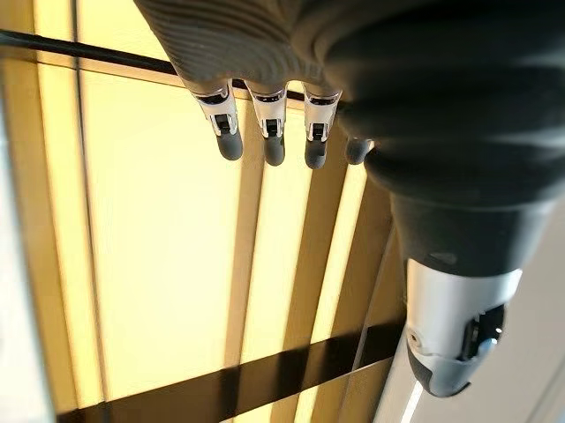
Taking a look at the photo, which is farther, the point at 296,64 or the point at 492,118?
the point at 296,64

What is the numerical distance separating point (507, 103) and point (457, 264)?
32 millimetres

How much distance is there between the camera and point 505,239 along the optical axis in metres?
0.055

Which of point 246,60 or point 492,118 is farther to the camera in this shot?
point 246,60

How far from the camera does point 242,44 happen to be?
2.72 inches

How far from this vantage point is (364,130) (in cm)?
6.2

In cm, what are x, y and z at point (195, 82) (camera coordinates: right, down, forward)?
(-2.9, -4.6, 8.8)

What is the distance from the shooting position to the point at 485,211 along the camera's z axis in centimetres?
5.3

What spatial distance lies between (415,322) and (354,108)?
5.8 centimetres

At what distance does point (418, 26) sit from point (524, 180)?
0.105 ft

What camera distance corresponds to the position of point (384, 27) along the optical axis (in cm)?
4.6

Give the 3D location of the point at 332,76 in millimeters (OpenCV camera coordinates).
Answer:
(9, -32, 59)

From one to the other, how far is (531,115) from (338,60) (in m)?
0.034

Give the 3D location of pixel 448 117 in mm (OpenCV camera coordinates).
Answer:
(28, -19, 49)

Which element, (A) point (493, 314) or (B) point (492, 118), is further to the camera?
(A) point (493, 314)

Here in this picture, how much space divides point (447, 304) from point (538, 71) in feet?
0.161

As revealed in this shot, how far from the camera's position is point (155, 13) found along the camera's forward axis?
0.217 ft

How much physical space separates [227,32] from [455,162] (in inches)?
2.33

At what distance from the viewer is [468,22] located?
41mm

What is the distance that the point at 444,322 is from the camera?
70 millimetres

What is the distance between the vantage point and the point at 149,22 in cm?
7.0
